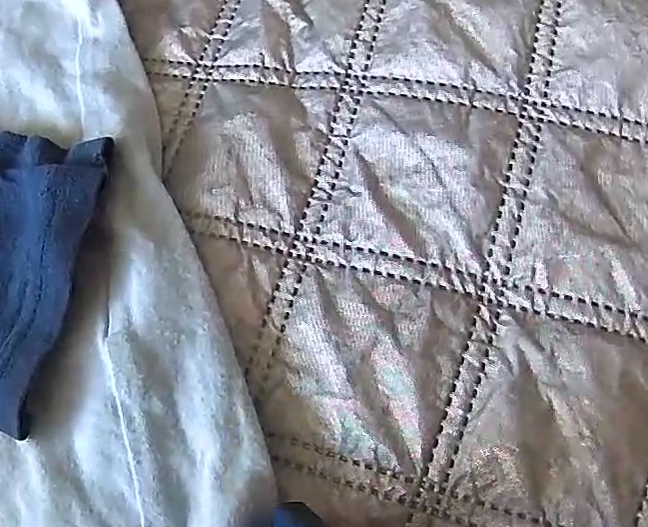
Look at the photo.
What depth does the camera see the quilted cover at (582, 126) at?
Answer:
7.4 inches
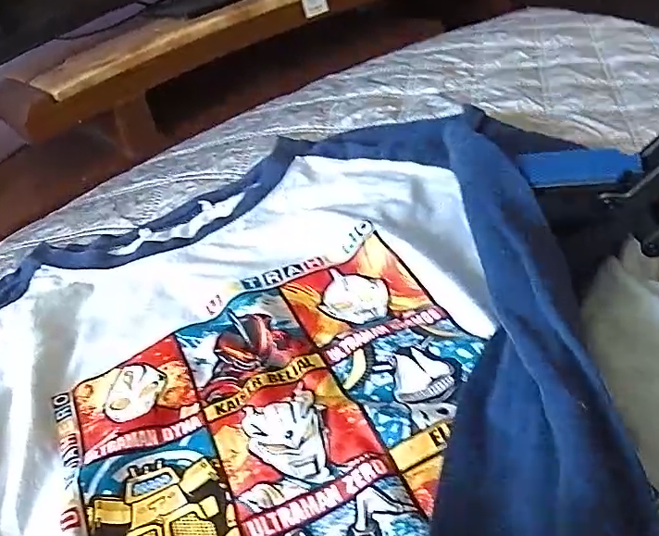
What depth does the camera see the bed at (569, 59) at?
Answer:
24.5 inches
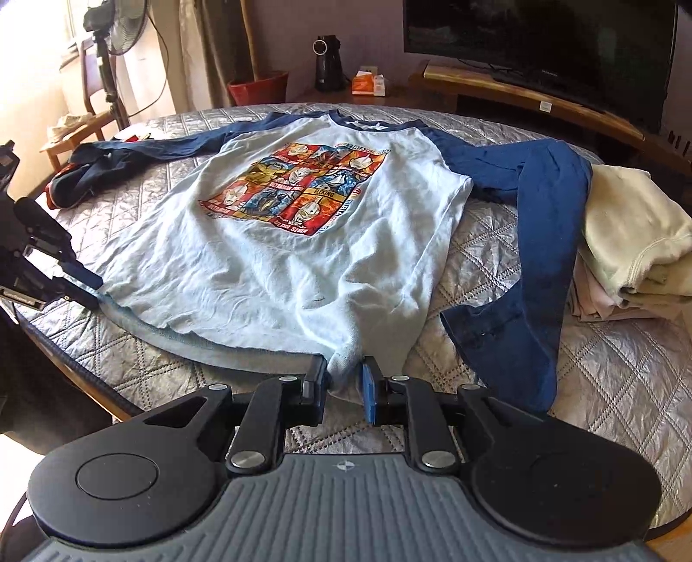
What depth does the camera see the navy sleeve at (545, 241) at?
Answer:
8.7 inches
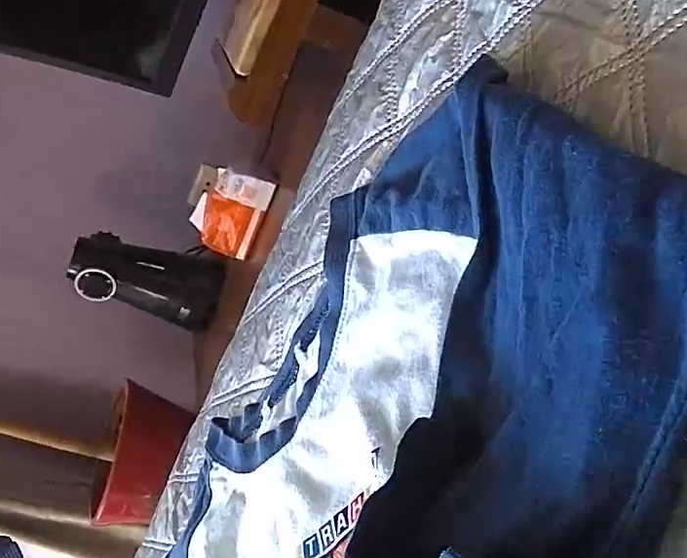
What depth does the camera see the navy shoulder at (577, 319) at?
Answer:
6.0 inches
